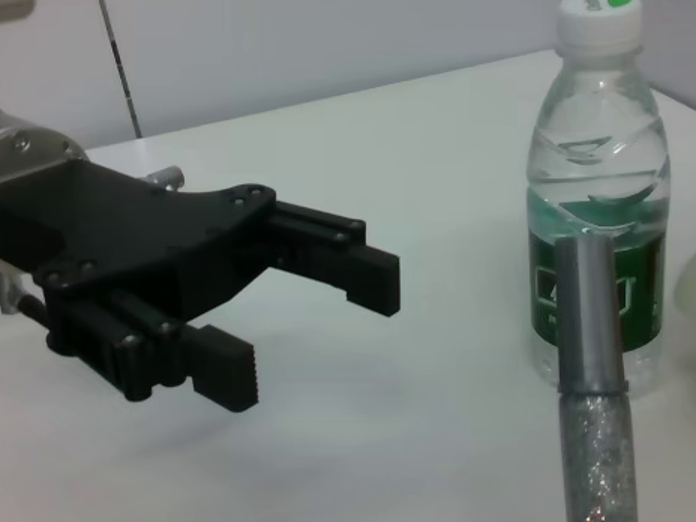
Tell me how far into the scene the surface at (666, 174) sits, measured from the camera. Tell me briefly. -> 36.9 centimetres.
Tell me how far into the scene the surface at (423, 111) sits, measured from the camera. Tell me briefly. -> 75.7 centimetres.
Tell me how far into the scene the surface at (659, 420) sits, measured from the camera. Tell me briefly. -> 40.2 centimetres.
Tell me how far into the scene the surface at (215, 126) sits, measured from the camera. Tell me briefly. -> 78.3 centimetres.
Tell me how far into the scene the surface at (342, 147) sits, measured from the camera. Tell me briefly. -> 71.2 centimetres.
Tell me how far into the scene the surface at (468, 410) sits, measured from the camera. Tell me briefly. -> 42.5 centimetres.
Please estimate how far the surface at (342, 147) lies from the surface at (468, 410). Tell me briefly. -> Roughly 33.4 centimetres.
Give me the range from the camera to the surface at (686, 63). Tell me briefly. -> About 69.2 centimetres.
